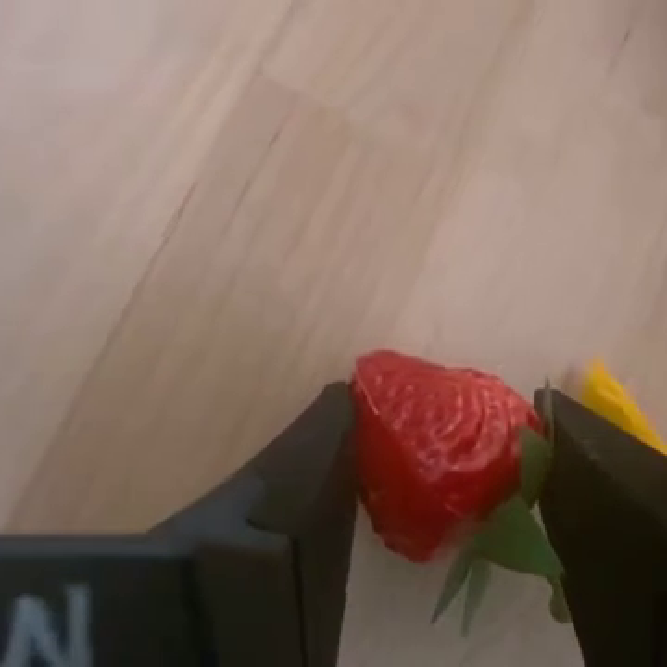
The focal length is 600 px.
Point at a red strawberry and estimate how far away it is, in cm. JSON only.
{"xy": [441, 415], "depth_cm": 9.3}
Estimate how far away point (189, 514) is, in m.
0.065
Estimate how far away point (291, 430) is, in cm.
8.8
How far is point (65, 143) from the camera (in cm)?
11.3
